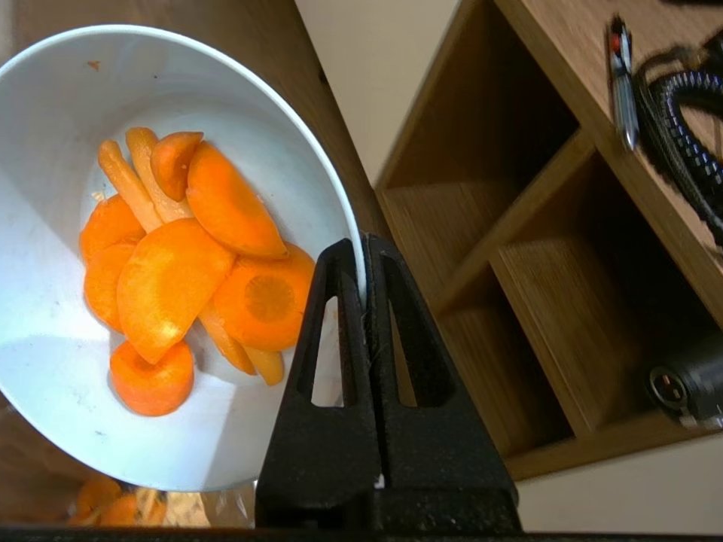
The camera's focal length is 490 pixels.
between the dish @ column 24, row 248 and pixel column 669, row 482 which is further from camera pixel column 669, row 482
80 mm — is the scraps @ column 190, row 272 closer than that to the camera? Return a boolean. false
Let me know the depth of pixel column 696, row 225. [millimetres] 282
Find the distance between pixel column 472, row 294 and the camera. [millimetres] 529
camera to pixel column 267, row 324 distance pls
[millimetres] 156
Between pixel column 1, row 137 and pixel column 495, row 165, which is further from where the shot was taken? pixel column 495, row 165
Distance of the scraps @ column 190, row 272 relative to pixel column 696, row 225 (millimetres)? 273
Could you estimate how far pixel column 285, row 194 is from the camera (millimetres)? 157
